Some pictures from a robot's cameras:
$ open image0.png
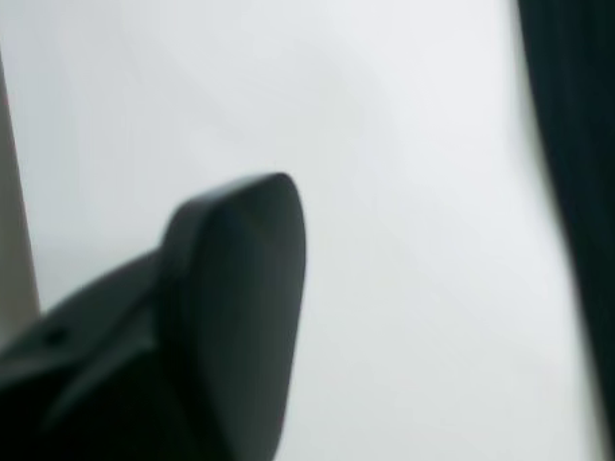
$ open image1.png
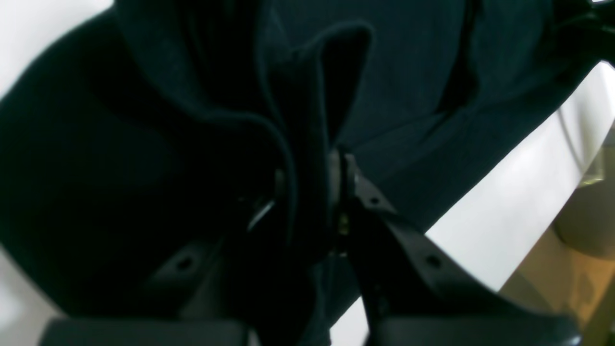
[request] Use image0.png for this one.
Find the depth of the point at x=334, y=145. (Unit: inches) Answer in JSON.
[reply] {"value_in": 12.4}
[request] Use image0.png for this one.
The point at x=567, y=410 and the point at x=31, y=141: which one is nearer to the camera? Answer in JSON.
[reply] {"value": "point at x=567, y=410"}
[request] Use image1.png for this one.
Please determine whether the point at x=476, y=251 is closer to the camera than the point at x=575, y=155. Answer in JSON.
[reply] {"value": true}
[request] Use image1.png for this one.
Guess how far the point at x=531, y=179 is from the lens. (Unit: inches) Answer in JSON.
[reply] {"value_in": 10.1}
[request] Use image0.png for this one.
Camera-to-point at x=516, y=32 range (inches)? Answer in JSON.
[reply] {"value_in": 10.7}
